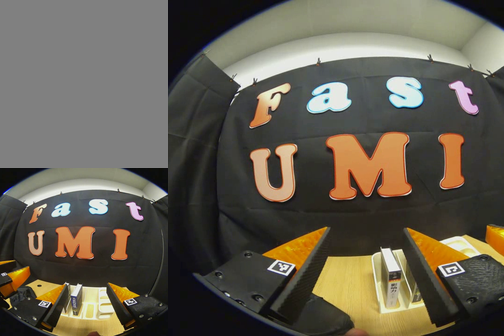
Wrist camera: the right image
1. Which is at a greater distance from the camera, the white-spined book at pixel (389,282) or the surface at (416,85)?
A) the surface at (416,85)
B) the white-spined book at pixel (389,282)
A
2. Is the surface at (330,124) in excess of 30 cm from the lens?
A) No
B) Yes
B
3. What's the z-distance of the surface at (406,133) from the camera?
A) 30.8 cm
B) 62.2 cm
B
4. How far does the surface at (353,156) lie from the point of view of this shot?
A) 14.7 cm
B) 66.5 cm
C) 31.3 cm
B
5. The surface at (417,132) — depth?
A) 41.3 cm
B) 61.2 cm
B
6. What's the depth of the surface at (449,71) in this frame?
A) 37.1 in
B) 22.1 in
B
